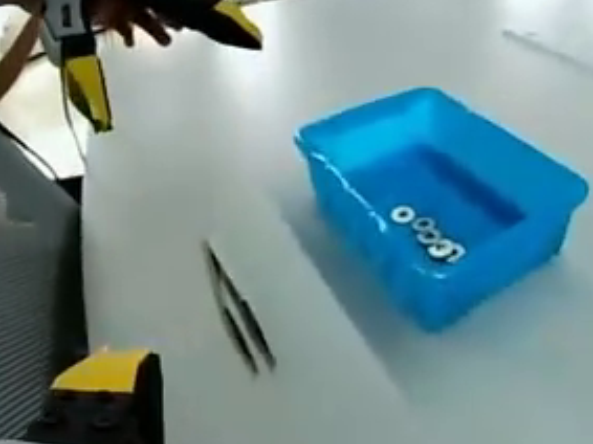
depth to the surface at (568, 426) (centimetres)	16.6
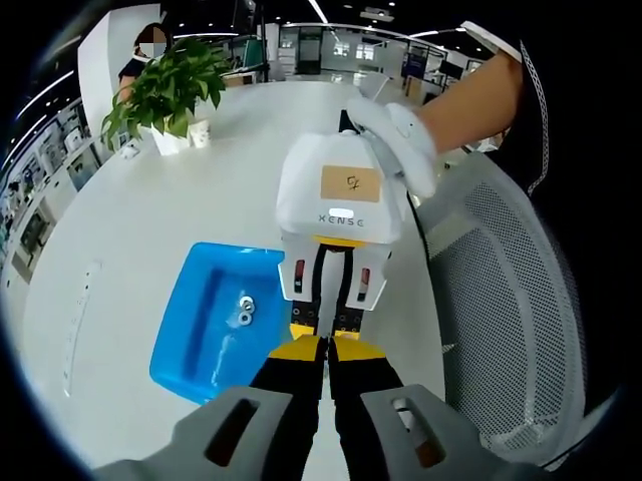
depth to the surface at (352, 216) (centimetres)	8.7
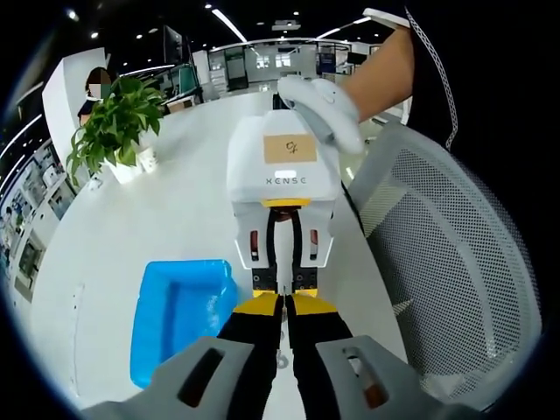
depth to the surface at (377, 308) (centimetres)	18.3
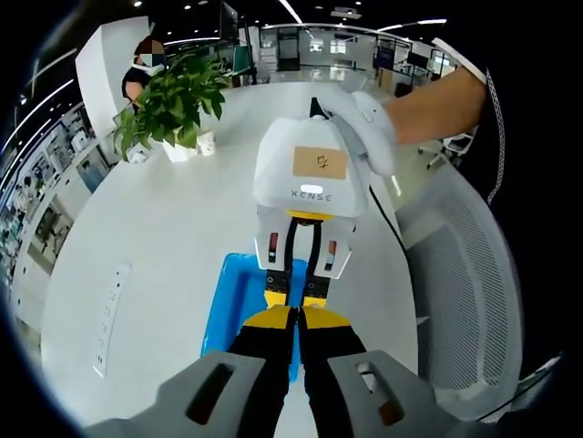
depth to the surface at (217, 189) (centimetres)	44.4
